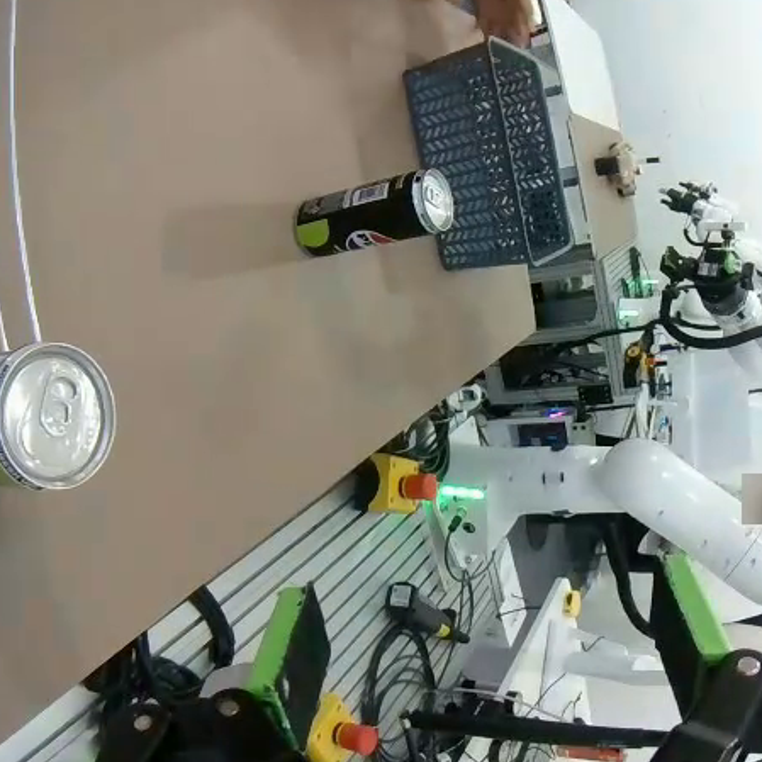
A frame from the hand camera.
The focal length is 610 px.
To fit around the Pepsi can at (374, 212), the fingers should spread 5.6 cm.
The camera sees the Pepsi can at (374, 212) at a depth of 49.8 cm.
